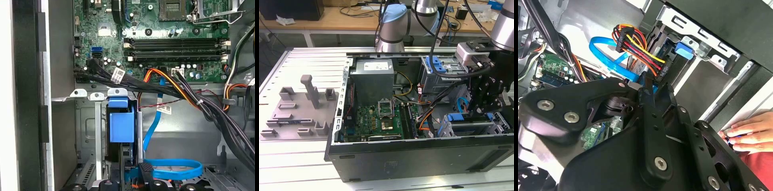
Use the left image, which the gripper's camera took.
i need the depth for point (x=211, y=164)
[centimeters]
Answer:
Approximately 32.3 cm
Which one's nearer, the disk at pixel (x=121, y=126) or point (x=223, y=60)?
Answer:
The disk at pixel (x=121, y=126)
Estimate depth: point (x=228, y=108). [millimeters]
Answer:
Approximately 275 mm
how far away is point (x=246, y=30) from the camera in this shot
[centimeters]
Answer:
Approximately 30.7 cm
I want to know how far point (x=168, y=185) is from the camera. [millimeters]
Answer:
Approximately 119 mm
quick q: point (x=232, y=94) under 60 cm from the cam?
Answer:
Yes
